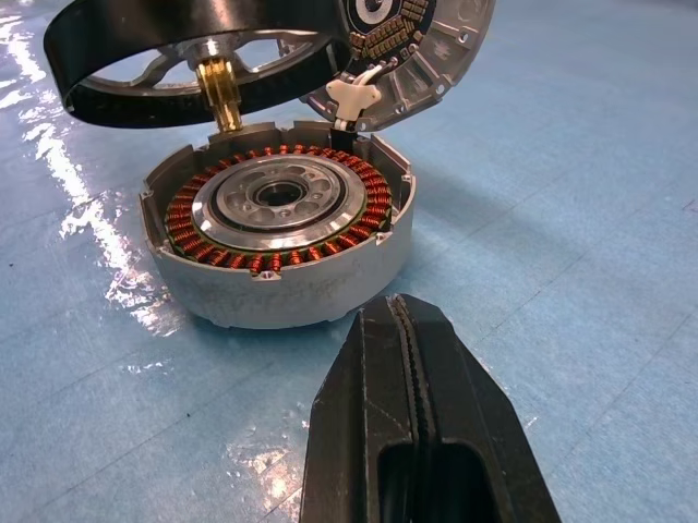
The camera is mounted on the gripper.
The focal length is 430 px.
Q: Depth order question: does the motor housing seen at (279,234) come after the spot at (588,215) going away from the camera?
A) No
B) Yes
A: A
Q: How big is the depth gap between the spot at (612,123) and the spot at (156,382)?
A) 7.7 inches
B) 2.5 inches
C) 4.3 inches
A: C
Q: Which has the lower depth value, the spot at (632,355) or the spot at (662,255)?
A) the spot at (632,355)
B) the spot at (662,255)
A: A
